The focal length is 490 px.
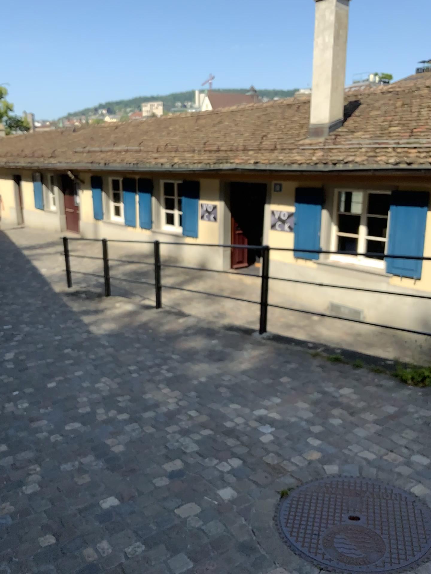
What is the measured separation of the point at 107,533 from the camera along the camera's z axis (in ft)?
7.38

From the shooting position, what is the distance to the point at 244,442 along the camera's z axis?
3.04 m

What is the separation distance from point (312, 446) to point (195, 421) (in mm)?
845

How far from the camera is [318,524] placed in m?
2.21

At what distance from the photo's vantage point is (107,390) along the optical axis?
4020mm

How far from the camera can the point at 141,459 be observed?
289 cm

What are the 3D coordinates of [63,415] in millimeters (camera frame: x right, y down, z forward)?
(-1132, 956, 3580)

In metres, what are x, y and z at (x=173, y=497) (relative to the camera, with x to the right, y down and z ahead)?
(-0.22, 1.09, 2.49)

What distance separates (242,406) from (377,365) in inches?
52.8

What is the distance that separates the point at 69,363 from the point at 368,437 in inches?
117

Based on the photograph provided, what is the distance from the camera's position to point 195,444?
3049 millimetres

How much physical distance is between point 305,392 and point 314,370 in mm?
508

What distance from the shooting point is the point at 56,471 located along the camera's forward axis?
9.27 feet

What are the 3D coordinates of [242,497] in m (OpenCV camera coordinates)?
(0.13, 1.08, 2.46)

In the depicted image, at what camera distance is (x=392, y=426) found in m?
3.12

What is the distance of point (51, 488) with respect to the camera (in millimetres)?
2645
